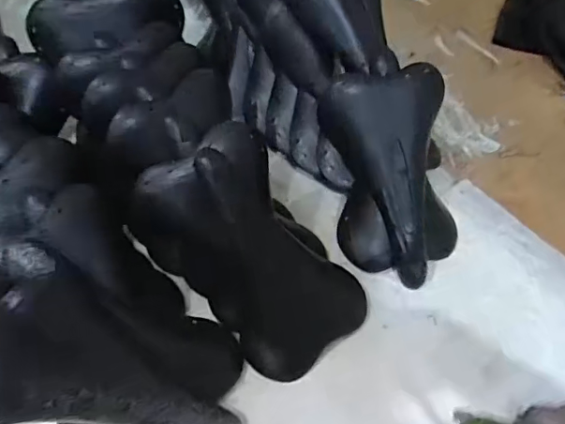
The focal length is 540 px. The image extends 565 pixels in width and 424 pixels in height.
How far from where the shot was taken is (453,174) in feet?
2.44

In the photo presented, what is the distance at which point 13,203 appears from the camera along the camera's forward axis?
518 millimetres

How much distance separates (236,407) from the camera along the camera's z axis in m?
0.57

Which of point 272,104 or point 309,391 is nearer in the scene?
point 309,391

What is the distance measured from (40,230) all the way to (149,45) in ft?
0.77

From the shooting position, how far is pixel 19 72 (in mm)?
678

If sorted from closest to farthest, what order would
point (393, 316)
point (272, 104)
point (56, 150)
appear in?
point (56, 150), point (393, 316), point (272, 104)

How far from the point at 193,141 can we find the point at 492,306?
0.40 metres

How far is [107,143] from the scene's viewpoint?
1.832 ft

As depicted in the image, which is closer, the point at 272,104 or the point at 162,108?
the point at 162,108

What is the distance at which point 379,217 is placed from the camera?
0.65m

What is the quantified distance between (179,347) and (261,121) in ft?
1.03

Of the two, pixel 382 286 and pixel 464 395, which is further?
pixel 382 286

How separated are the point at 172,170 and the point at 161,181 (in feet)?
0.06

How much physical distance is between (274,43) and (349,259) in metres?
0.28

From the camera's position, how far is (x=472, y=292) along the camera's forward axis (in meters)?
0.64

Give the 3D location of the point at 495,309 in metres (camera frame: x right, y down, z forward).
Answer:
(0.255, 0.116, 0.635)

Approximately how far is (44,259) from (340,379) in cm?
32.5

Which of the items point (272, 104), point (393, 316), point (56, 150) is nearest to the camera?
point (56, 150)

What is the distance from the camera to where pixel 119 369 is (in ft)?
1.62

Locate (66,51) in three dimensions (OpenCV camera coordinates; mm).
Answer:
(-235, -174, 593)

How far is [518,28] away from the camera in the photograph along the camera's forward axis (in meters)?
0.93

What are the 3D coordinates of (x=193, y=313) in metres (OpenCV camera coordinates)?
(-0.101, 0.115, 0.615)
